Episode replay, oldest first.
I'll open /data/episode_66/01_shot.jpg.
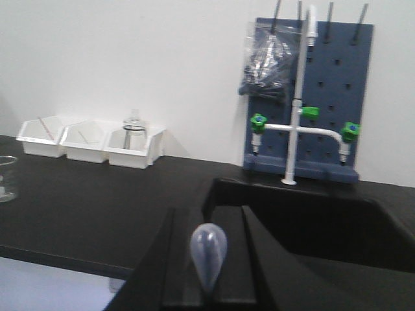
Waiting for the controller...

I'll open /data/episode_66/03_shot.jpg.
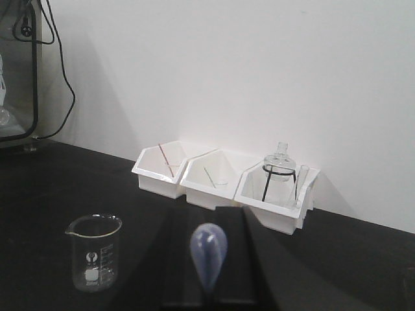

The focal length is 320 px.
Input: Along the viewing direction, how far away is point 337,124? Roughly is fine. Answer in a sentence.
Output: From the lens, point 337,124 is about 86 cm away.
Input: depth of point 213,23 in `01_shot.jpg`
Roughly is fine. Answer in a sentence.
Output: In camera coordinates, point 213,23 in `01_shot.jpg` has a depth of 120 cm.
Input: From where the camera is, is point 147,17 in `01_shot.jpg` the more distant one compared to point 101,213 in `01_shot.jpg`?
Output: yes
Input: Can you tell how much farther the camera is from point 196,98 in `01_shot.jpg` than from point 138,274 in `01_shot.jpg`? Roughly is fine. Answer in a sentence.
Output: Measured from the camera, point 196,98 in `01_shot.jpg` sits behind point 138,274 in `01_shot.jpg` by 118 cm.
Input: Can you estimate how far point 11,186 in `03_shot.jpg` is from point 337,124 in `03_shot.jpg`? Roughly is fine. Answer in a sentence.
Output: Taking depth into account, point 337,124 in `03_shot.jpg` and point 11,186 in `03_shot.jpg` are 91 cm apart.
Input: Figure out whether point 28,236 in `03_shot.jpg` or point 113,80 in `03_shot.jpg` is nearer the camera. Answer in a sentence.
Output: Looking at point 113,80 in `03_shot.jpg` and point 28,236 in `03_shot.jpg`, the camera sits closer to point 28,236 in `03_shot.jpg`.
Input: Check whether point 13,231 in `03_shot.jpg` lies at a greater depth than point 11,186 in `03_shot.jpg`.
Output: no
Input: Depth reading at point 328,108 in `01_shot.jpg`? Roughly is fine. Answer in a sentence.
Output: In camera coordinates, point 328,108 in `01_shot.jpg` has a depth of 116 cm.
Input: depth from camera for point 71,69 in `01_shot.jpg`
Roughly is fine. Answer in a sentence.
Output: The scene depth at point 71,69 in `01_shot.jpg` is 132 cm.
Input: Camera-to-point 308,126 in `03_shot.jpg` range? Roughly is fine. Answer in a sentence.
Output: Looking through the camera, point 308,126 in `03_shot.jpg` is about 90 cm away.
